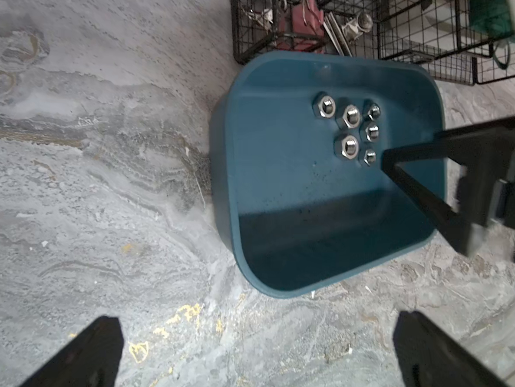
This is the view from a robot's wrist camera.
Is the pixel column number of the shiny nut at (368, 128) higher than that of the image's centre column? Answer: Yes.
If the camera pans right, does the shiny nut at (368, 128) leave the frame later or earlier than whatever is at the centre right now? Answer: Later.
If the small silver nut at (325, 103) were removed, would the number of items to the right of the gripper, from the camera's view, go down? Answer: Yes.
